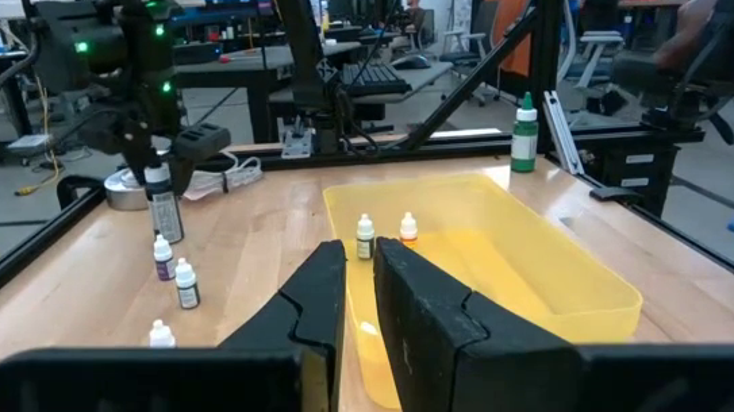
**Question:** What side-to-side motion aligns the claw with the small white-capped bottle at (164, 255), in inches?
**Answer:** The lateral move that lines the hand up with the small white-capped bottle at (164, 255) is 6 inches to the left.

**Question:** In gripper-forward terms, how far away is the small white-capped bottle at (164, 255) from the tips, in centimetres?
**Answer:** The fingertips would draw level with the small white-capped bottle at (164, 255) after a forward move of 29 centimetres.

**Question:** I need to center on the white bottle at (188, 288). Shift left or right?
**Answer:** With the gripper as reference, the white bottle at (188, 288) sits to the left.

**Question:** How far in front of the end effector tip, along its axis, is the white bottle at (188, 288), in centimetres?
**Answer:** The white bottle at (188, 288) lies ahead of the gripper tips, along the gripper axis, by 25 centimetres.

